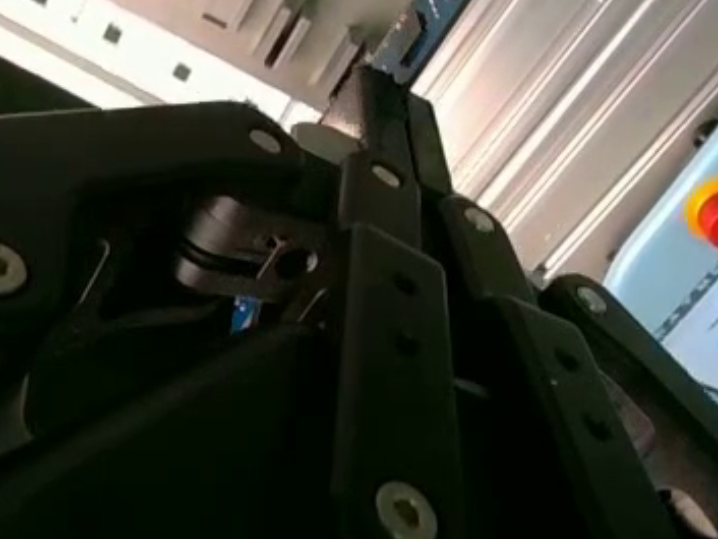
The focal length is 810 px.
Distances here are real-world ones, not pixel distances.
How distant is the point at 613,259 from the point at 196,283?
40.4 cm

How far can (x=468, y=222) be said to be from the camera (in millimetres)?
131

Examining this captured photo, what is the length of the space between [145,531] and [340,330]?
3.1 cm

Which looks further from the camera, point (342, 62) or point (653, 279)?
point (653, 279)

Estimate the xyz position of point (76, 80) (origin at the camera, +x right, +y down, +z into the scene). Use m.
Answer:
(-0.149, -0.100, 0.411)

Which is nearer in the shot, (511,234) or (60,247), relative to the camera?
(60,247)

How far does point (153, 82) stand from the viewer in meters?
0.413

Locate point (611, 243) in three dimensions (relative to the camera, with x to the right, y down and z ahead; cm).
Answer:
(14.5, -1.6, 47.2)

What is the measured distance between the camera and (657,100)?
42.1 centimetres

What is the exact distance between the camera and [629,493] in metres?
0.085

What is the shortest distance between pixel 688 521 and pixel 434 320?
4.6 centimetres

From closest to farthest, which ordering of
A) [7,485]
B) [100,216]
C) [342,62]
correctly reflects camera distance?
1. [7,485]
2. [100,216]
3. [342,62]

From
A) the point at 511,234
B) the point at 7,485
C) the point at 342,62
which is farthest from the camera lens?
the point at 511,234

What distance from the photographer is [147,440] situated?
71 mm

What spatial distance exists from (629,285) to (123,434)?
402 millimetres

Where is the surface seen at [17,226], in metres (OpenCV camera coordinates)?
(-0.034, -0.004, 0.078)

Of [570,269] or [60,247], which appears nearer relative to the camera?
[60,247]

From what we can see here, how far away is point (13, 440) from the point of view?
0.073 m

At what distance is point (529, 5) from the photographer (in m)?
0.390

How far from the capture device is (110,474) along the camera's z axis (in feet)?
0.218

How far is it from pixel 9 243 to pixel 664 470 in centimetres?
8.9

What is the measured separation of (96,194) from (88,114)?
16 millimetres

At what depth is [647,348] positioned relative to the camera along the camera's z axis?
0.407 ft
